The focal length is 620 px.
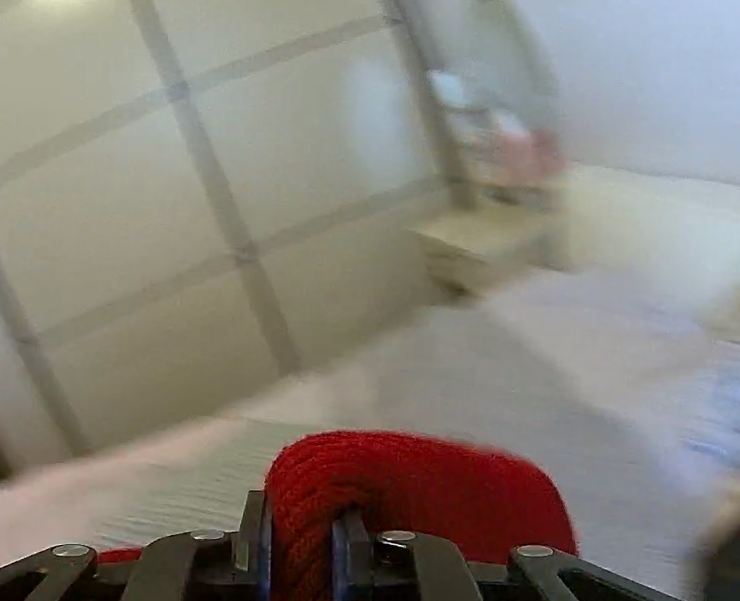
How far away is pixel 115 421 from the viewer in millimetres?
2110

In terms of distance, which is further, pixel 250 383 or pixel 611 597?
pixel 250 383

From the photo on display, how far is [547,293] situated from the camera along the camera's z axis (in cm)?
108.0

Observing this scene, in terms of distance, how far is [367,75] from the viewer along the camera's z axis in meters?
2.09

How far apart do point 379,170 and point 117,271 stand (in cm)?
97.0

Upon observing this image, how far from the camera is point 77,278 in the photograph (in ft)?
6.50

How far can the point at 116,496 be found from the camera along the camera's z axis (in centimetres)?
92.8

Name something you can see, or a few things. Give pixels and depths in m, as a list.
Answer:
- wardrobe [152,180]: 1.984 m

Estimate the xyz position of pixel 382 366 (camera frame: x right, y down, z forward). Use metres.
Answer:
(0.023, 0.120, 1.150)

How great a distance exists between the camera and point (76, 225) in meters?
1.94

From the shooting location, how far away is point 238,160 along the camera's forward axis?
2046 millimetres

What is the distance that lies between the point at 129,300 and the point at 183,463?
1342 millimetres

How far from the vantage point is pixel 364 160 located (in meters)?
2.15

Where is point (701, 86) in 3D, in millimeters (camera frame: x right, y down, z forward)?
(518, -339, 839)

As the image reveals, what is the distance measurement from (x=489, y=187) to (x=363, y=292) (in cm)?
63.9

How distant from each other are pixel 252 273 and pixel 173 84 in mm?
709

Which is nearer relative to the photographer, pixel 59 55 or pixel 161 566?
pixel 161 566

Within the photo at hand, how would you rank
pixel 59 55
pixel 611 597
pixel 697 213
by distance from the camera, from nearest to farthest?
1. pixel 611 597
2. pixel 697 213
3. pixel 59 55
